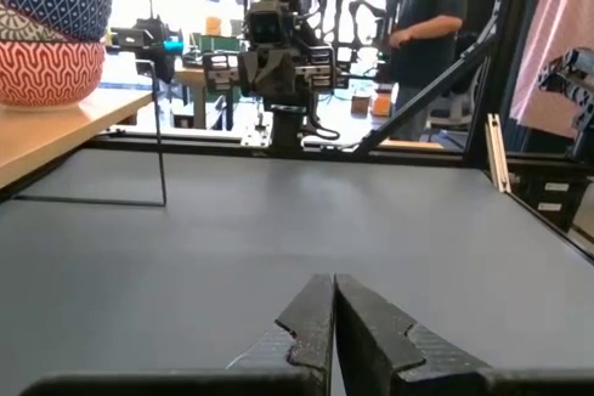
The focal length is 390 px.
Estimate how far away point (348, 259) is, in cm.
43.2
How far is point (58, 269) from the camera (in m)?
0.378
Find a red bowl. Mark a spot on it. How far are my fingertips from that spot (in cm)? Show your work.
Where the fingertips would meet: pixel (332, 291), depth ≈ 11.0 cm
Red bowl: pixel (40, 74), depth ≈ 31.0 cm
Ahead = object depth − fingertip depth = 31.0 − 11.0 = 20.0 cm
Right of the fingertips ≈ -21.4 cm
Down from the fingertips ≈ -13.7 cm
Straight-line distance = √(ahead² + right² + down²) = √(20.0² + (-21.4)² + (-13.7)²) = 32.3 cm
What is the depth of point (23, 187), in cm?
54.2
